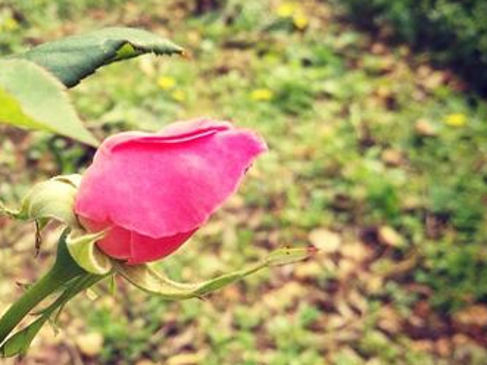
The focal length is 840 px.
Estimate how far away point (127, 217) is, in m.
0.174
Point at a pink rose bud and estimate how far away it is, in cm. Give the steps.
Location: (162, 186)
Edge pixels: (86, 228), (253, 133)
Apparent span = sqrt((253 - 86)^2 + (228 - 133)^2) = 192 px
Actual span ≈ 4.0 cm
Depth = focal length * actual span / apparent span = 840 * 4.0 / 192 = 17.5 cm
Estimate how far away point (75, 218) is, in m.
0.185
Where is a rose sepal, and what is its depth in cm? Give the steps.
Location: (203, 286)
Edge pixels: (122, 277), (312, 252)
Apparent span = sqrt((312 - 122)^2 + (277 - 252)^2) = 192 px
Actual span ≈ 4.3 cm
Depth = focal length * actual span / apparent span = 840 * 4.3 / 192 = 18.8 cm
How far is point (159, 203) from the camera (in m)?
0.173
